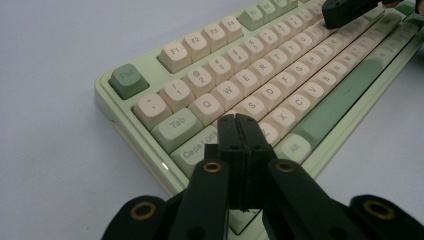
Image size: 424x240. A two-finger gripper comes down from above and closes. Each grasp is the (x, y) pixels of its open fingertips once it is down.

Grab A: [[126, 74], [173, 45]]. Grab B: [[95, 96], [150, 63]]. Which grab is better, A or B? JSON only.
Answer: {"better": "B", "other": "finger_hits_object"}

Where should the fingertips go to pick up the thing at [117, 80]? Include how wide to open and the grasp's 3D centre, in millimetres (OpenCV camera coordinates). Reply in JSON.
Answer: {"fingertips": [[101, 98], [152, 68]], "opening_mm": 39, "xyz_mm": [-54, -24, 141]}

